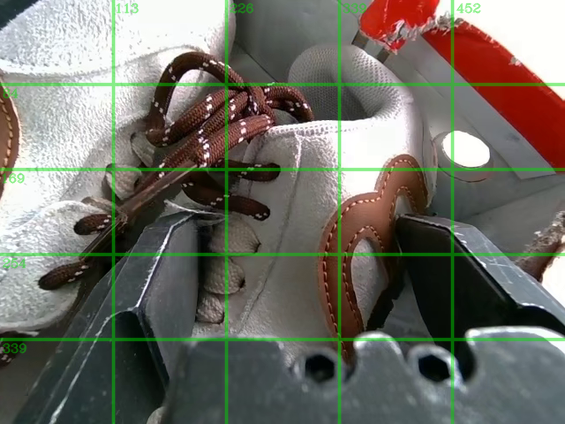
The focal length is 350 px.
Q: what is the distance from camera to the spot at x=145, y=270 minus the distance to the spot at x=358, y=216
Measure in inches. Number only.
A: -1.0
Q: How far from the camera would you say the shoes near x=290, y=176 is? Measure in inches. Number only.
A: 3.5
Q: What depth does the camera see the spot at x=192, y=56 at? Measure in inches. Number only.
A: 3.6
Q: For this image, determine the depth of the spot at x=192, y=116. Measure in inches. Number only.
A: 3.6
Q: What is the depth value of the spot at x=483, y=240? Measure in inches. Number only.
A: 2.9
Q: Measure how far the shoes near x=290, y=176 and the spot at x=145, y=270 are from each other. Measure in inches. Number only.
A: 1.6
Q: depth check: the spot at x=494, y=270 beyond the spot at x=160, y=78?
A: no
